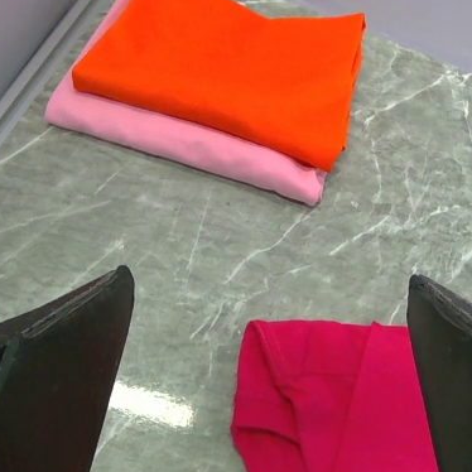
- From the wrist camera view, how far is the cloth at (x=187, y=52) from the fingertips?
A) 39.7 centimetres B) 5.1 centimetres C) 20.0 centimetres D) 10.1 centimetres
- A)
